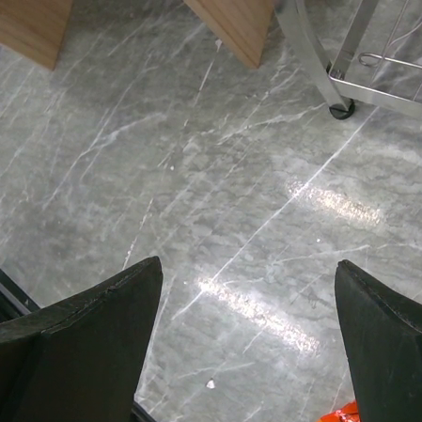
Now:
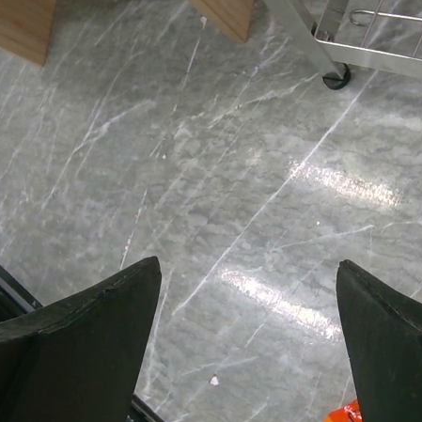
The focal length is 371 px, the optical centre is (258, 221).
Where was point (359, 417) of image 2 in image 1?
[349, 421]
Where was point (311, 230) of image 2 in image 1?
[311, 247]
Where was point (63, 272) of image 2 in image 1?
[61, 272]
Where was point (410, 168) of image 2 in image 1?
[405, 196]
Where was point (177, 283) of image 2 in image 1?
[178, 289]
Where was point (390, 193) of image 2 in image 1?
[386, 217]
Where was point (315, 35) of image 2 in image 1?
[329, 73]
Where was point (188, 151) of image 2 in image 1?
[196, 165]
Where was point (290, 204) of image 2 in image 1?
[293, 221]
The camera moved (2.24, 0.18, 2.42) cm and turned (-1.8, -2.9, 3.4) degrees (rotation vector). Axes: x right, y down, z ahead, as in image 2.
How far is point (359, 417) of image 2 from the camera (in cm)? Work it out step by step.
Same point in image 1: (349, 421)
Lens distortion: small
With the camera's turn undone = (349, 421) rotated by (1.8, 2.9, -3.4) degrees = (379, 403)
Disparity in x = 379 - 359 = 20 px
Pixels from centre = 379 - 258 = 121 px
Depth = (focal length × move right - pixels from centre × move ahead) / disparity = (371 × 2.24 - 121 × 2.42) / 20 = (831.04 - 292.82) / 20 = 538.22 / 20 = 26.9 cm
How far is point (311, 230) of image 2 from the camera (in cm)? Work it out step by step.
Same point in image 1: (311, 247)
Lens distortion: small
With the camera's turn undone = (311, 247) rotated by (1.8, 2.9, -3.4) degrees = (331, 232)
Disparity in x = 331 - 311 = 20 px
Pixels from centre = 331 - 258 = 73 px
Depth = (focal length × move right - pixels from centre × move ahead) / disparity = (371 × 2.24 - 73 × 2.42) / 20 = (831.04 - 176.66) / 20 = 654.38 / 20 = 32.7 cm
